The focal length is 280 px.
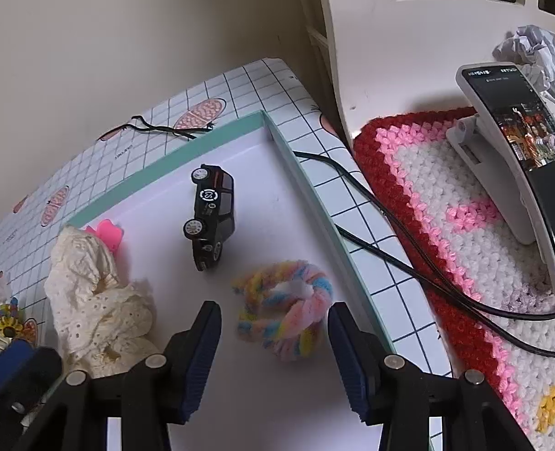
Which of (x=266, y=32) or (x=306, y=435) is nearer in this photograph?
(x=306, y=435)

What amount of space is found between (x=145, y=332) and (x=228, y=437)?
0.08m

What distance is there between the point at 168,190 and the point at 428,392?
236 millimetres

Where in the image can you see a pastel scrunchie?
(283, 324)

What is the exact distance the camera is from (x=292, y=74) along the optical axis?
30.5cm

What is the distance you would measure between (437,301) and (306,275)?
0.267 feet

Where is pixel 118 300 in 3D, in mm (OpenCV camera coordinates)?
(-91, 43, 138)

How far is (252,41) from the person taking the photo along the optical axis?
1.280 feet

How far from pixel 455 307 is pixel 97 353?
0.20 metres

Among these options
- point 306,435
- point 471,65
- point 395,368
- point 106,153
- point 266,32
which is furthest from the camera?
point 266,32

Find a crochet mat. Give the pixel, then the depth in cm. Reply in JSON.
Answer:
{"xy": [472, 278], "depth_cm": 13.9}

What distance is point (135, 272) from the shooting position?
0.644 ft

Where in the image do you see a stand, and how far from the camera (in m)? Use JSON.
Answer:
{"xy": [491, 175], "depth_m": 0.165}

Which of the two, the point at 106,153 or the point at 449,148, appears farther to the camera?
the point at 106,153

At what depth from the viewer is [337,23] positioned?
140 mm

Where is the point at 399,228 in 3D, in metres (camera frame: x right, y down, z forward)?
(0.077, 0.001, 0.165)

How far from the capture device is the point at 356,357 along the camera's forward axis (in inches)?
3.12

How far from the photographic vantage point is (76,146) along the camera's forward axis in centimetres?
44.3

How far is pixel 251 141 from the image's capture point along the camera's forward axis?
0.745 ft

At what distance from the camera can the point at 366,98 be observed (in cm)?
19.7
